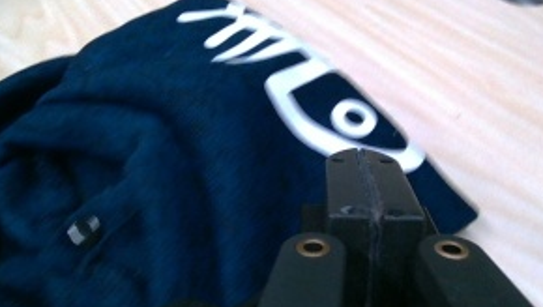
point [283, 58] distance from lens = 8.3 inches.
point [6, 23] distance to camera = 11.9 inches.
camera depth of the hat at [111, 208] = 7.2 inches.
